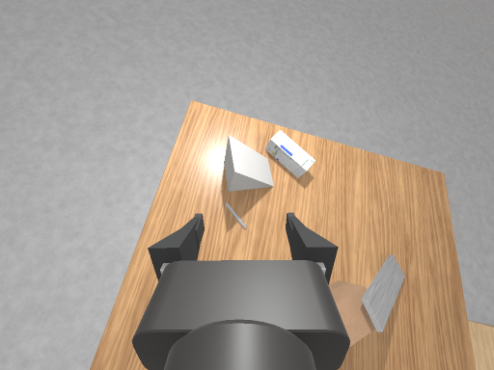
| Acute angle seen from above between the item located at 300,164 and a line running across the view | 42° |
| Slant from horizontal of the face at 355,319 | 0° |
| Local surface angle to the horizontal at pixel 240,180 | 90° |
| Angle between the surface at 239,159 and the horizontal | 48° |
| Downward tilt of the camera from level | 69° |
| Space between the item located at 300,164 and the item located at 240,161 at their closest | 1.7 centimeters |
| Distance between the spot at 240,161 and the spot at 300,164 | 17.8 centimeters |
